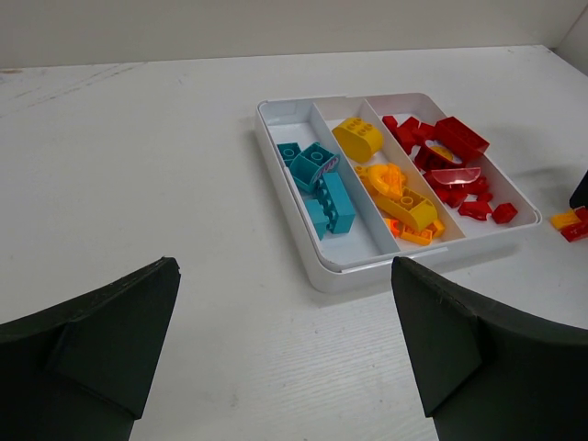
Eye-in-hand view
- Tell me which way, left or right, the TCP should go for the glossy red lego at (505, 211).
A. right
B. left
- A. right
- Report the distance the orange lego at (360, 140) lies ahead of the fingertips along the gripper's heading.
A. 127.4 centimetres
B. 28.3 centimetres
C. 60.0 centimetres
- B. 28.3 centimetres
- How far left or right of the fingertips is the orange lego at (360, 140)?
A. 8.7 centimetres to the right
B. 8.7 centimetres to the left
- A. 8.7 centimetres to the right
